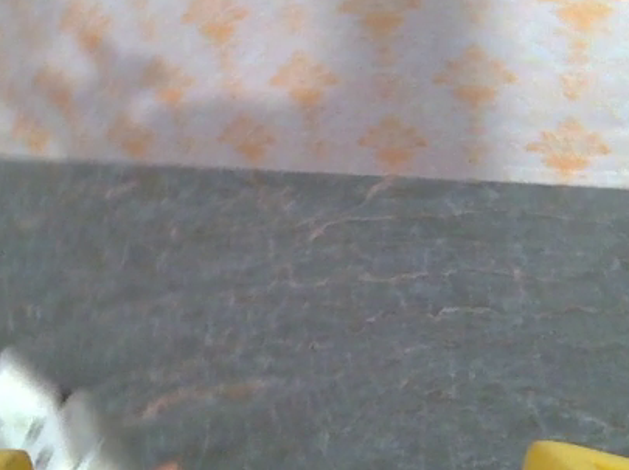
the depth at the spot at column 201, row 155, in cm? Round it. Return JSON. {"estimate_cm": 63}
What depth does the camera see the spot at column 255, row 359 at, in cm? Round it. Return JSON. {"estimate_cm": 43}
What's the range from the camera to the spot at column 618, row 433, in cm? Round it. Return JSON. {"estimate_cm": 35}
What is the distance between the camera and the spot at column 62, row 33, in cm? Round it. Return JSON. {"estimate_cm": 58}
